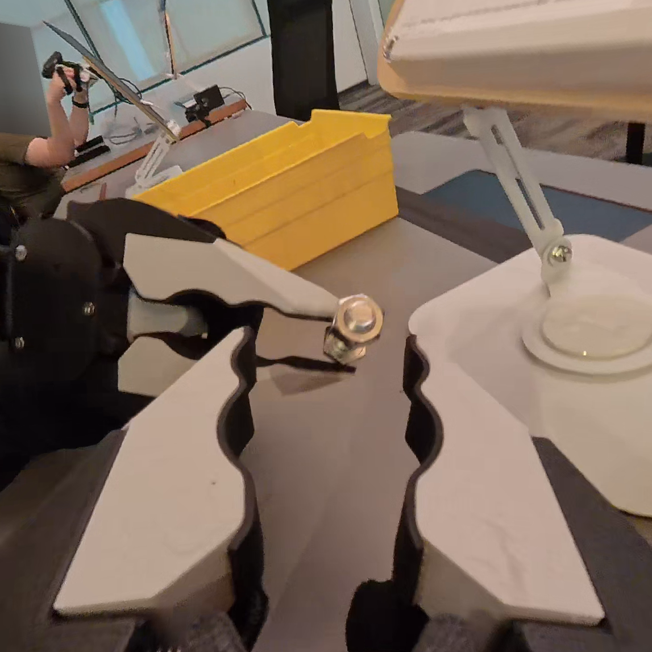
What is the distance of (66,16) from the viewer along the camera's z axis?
437.5 centimetres

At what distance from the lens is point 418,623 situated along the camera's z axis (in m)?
0.182

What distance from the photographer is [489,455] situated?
8.5cm

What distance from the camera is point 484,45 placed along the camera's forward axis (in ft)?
0.631

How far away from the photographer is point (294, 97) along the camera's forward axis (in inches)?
68.17

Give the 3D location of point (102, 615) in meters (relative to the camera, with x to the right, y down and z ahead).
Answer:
(-0.030, 0.039, 0.057)

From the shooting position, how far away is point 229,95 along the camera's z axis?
201.3 centimetres

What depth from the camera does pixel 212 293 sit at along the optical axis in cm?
18.3

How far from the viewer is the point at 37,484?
0.369m

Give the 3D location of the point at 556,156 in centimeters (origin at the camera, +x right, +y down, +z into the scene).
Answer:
(25.6, -18.1, 53.3)

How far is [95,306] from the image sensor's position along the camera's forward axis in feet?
0.641

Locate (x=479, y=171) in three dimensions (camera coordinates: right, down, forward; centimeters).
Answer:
(18.4, -17.8, 57.4)
